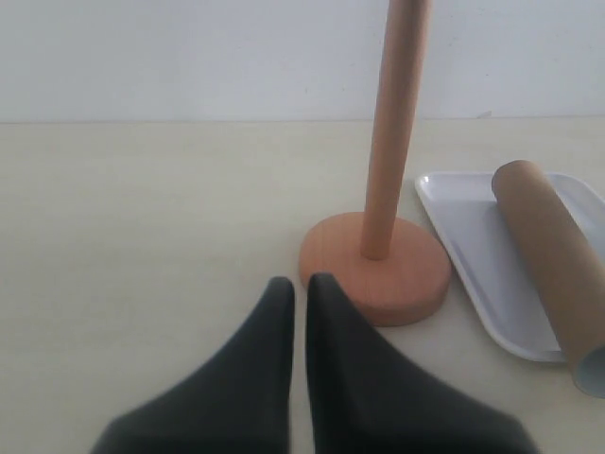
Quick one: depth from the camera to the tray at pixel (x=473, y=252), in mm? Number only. 431
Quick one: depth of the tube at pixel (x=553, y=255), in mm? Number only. 356
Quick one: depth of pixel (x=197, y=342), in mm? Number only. 338
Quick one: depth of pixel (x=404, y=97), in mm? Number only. 298
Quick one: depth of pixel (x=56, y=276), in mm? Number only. 391
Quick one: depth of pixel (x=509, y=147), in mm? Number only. 626
